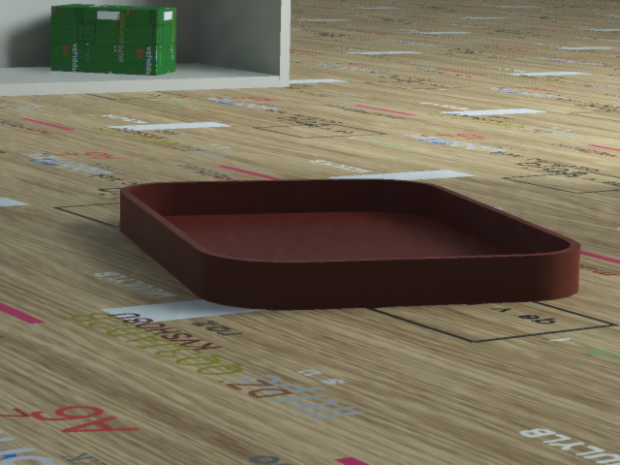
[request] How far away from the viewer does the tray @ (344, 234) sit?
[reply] Around 1.22 m.
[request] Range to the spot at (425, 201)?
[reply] Around 1.29 m.
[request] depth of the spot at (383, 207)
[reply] Around 1.31 m.
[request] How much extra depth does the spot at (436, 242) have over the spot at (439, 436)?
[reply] Around 0.43 m.
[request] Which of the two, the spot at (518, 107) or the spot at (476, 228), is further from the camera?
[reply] The spot at (518, 107).
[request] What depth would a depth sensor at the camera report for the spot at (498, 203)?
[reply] Around 1.38 m.
